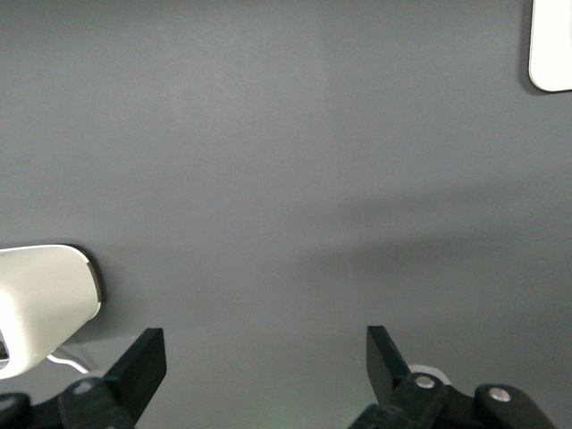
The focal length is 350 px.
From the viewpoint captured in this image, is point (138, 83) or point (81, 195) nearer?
point (138, 83)

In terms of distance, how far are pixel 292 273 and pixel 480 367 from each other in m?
0.362

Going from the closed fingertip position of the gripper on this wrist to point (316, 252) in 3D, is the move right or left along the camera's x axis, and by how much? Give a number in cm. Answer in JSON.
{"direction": "right", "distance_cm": 5.4}

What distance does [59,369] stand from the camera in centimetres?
61.0

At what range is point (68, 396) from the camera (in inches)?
4.07

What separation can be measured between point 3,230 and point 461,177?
71.2cm

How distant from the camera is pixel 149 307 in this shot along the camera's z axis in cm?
57.3

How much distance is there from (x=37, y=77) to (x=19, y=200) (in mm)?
189

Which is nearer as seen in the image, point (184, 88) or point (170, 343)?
point (184, 88)

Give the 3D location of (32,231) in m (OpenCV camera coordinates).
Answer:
(-0.406, 0.022, 0.544)

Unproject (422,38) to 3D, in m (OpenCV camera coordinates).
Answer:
(0.178, -0.240, 0.459)

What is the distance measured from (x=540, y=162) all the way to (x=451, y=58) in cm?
19.9

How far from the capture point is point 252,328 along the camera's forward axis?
0.578 meters

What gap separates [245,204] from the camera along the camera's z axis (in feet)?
1.719

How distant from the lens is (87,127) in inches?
19.72

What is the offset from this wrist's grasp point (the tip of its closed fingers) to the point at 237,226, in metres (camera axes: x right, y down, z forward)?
(-0.069, -0.050, 0.369)

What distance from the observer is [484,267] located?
53.8 centimetres

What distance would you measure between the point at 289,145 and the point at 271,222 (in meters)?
0.118

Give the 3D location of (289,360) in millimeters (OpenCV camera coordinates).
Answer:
(1, 244, 591)

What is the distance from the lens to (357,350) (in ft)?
1.909

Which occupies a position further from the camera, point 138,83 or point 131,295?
point 131,295

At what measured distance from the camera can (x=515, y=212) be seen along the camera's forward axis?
51.5cm

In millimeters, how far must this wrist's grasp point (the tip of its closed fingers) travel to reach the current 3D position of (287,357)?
461

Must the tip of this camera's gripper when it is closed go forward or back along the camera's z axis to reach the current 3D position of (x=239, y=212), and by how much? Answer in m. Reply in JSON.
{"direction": "forward", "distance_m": 0.363}

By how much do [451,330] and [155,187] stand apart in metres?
0.526
